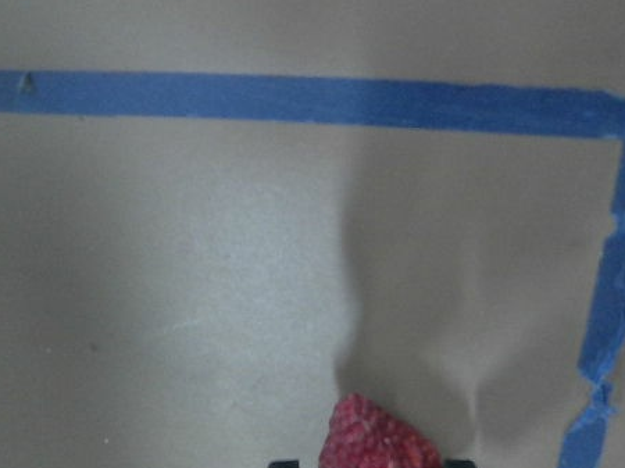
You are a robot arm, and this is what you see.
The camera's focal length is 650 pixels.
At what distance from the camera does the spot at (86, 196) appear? approximately 16.0 cm
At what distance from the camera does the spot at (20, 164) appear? approximately 16.0 cm
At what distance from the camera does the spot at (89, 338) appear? approximately 17.5 cm
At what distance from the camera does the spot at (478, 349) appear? approximately 15.3 cm
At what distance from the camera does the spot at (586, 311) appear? approximately 14.4 cm
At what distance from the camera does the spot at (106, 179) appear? approximately 15.7 cm
